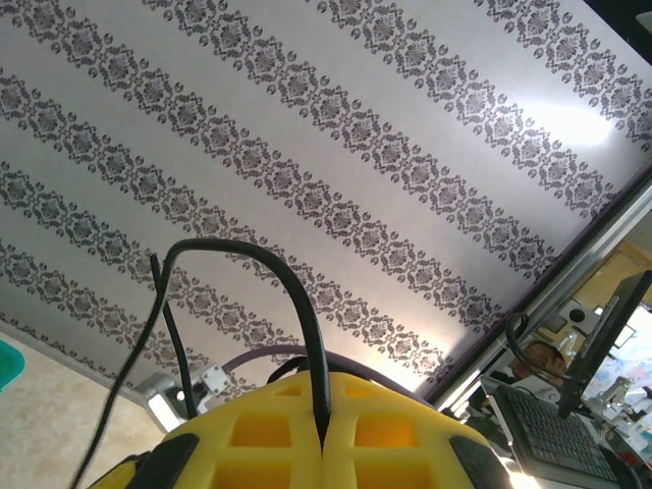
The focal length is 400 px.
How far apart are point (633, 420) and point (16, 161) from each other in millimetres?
4096

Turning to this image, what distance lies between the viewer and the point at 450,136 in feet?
2.058

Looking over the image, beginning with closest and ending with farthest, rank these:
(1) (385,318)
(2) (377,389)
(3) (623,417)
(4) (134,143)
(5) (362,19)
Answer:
(2) (377,389)
(5) (362,19)
(4) (134,143)
(1) (385,318)
(3) (623,417)

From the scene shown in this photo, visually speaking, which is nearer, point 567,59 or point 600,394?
point 567,59

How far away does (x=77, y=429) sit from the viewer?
2.001 feet

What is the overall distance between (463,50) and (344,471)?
2.149ft

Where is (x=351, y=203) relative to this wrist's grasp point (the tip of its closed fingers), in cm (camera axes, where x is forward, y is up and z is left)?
(57.0, 10.8, -5.3)

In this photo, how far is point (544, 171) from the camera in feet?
2.115

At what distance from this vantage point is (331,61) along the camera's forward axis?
59.3cm

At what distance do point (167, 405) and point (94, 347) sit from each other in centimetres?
58.0

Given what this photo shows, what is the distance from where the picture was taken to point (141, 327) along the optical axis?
0.742 metres

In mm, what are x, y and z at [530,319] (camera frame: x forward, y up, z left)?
(699, -126, -371)

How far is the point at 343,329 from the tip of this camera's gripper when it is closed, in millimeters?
659

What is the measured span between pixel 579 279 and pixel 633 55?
35.1 centimetres

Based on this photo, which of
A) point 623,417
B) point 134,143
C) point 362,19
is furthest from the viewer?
point 623,417

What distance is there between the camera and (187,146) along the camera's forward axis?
636 millimetres

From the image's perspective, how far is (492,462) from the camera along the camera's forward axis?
0.058 m

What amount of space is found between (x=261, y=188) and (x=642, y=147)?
615mm

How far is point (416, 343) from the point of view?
75.1 centimetres

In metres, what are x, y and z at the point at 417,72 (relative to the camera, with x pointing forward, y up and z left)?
(0.597, 0.262, -0.147)

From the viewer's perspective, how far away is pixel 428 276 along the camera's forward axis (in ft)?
2.317

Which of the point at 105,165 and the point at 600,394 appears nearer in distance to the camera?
the point at 105,165

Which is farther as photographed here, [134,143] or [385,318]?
[385,318]

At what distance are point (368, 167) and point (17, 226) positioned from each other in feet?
1.988

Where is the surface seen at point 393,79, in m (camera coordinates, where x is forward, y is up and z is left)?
(0.600, 0.253, -0.112)

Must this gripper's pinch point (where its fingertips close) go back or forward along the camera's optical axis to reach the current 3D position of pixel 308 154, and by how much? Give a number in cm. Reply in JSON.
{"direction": "forward", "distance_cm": 54.5}

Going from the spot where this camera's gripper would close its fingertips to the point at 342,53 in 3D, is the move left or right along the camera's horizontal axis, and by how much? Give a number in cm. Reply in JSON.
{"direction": "right", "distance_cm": 3.4}
